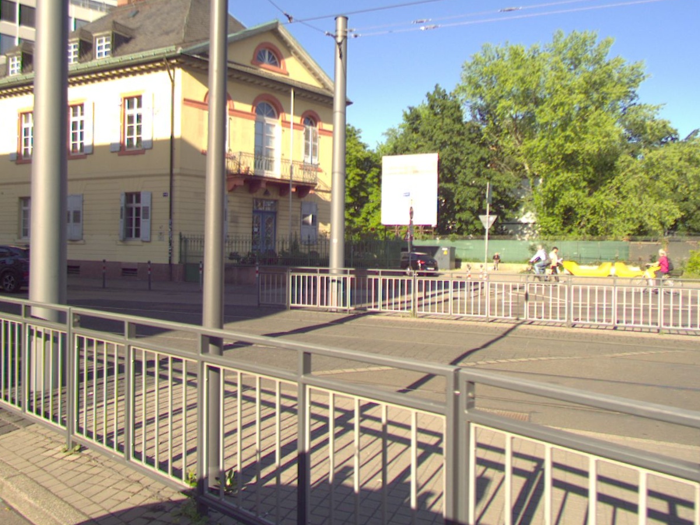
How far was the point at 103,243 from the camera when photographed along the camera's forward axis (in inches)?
971

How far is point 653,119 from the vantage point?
56.8 metres

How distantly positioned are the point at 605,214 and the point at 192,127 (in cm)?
4390

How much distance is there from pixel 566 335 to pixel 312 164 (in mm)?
19982

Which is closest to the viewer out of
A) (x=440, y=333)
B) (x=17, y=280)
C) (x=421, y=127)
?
(x=440, y=333)

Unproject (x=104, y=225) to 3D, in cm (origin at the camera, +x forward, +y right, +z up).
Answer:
(2466, -1082, 160)

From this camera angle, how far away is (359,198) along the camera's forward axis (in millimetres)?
74683

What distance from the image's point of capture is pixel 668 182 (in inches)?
2055

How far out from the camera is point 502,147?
5818cm

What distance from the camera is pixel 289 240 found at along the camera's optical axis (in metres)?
23.3

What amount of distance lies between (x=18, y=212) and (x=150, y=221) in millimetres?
8693

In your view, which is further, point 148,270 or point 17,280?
point 148,270

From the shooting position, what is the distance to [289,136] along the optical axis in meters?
27.5

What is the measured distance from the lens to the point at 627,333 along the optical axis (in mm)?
10894

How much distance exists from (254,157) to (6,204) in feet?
42.4

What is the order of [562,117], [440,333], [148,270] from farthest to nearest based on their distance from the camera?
[562,117] > [148,270] > [440,333]

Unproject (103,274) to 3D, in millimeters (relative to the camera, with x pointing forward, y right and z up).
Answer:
(24673, -10825, -529)

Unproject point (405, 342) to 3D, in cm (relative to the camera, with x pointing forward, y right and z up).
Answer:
(952, 87, -124)

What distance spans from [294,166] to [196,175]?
5.66 m

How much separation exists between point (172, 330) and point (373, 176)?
212 ft

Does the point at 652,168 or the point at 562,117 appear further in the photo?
the point at 652,168

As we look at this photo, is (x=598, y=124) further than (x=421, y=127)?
No

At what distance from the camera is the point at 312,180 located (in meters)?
28.7
